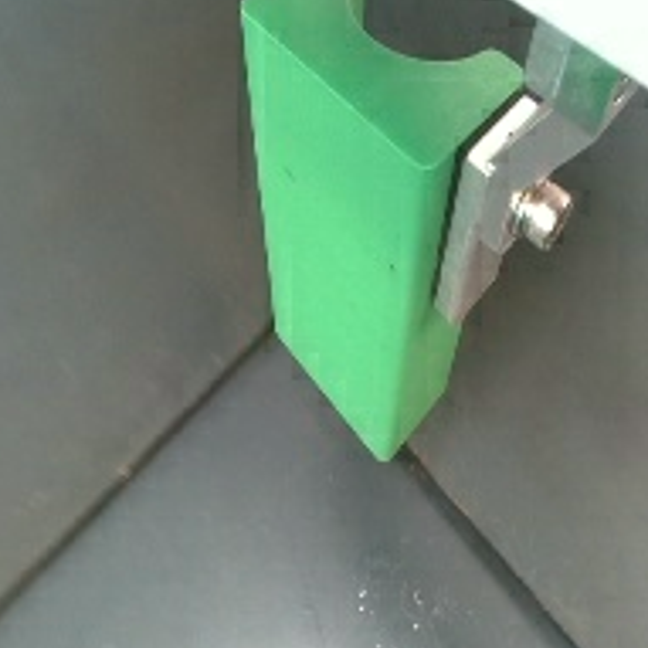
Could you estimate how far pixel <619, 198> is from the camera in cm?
20.0
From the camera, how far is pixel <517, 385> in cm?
22.4
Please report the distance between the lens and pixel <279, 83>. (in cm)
13.4
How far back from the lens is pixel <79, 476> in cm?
25.2
